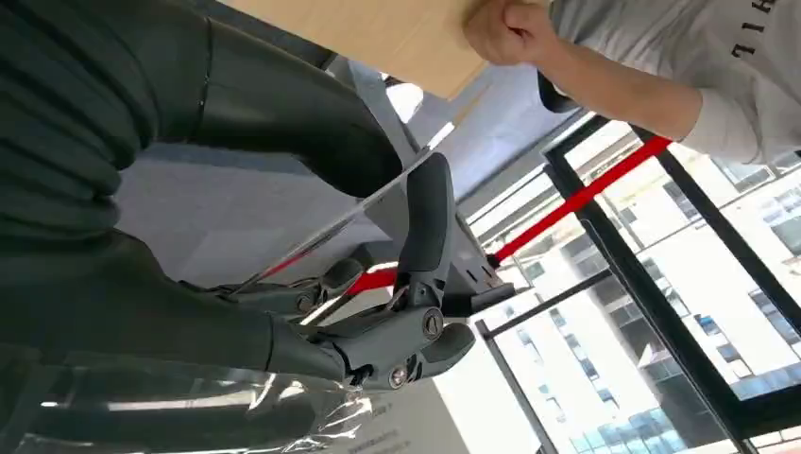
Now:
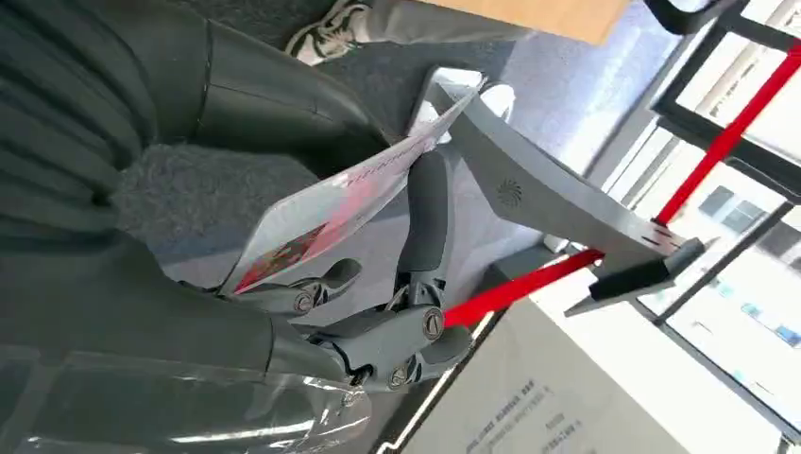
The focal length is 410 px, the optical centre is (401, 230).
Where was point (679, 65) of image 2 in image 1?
[577, 126]
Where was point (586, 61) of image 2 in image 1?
[499, 91]
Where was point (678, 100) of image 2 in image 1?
[566, 156]
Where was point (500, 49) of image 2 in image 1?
hidden
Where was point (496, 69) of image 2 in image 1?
hidden
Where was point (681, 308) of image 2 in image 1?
[508, 330]
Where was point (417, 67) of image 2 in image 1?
hidden
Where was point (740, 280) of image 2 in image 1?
[557, 320]
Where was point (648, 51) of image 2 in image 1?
hidden
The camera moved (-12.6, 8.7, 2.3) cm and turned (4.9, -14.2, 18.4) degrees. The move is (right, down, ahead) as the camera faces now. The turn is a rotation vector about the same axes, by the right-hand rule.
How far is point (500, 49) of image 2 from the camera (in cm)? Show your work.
In image 1: hidden, so can't triangulate
Estimated depth: about 165.5 cm
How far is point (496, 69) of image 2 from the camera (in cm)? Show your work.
In image 1: hidden, so can't triangulate
Estimated depth: about 172.9 cm
